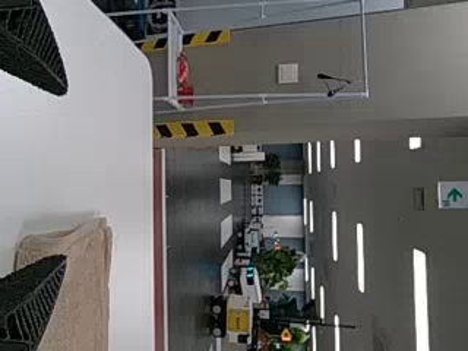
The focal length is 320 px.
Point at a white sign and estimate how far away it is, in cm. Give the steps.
Position in the image: (454, 196)
Endpoints: (454, 182), (454, 208)
Size in the image = 208 - 182 = 26 px
Actual size ≈ 21.6 cm
Distance from the camera = focal length · actual size / size in the image = 320 · 21.6 / 26 = 265.8 cm
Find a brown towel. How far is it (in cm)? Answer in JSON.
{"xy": [78, 328], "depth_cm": 36.2}
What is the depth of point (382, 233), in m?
4.795
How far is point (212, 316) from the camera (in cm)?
547.3
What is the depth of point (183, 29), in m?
2.234
